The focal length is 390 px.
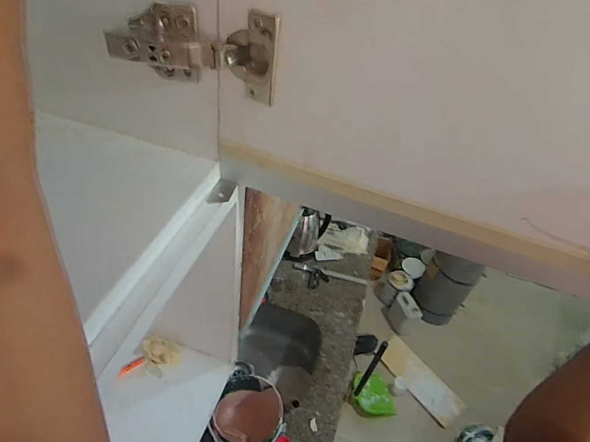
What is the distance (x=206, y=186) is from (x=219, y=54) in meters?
0.11

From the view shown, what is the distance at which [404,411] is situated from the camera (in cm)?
211.5

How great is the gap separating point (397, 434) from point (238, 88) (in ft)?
7.28

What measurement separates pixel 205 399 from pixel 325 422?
751 mm

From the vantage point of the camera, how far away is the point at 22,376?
11.9 cm

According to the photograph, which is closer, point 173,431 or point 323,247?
point 173,431

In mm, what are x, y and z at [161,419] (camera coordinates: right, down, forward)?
(-173, 259, 488)

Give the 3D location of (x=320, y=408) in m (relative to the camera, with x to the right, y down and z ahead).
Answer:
(0.081, 0.586, 1.186)

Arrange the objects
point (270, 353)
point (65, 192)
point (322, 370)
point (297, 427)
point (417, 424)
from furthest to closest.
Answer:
point (417, 424) → point (270, 353) → point (322, 370) → point (297, 427) → point (65, 192)

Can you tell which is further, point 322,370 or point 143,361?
point 322,370

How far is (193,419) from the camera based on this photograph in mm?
521

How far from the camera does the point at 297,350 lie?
5.036 ft

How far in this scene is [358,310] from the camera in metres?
1.53

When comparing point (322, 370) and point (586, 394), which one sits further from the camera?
point (322, 370)

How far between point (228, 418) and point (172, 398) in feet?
2.08

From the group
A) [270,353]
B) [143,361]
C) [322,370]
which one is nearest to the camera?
[143,361]

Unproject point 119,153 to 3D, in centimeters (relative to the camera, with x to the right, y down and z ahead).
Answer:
(-15.6, -5.9, 34.6)

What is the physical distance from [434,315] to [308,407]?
1732mm

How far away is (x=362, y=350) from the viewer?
259.9 centimetres

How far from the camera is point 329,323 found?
4.628 feet

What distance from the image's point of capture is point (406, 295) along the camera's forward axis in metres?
2.61

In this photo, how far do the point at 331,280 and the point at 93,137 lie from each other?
1.32 meters

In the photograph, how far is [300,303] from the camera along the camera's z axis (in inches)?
56.82
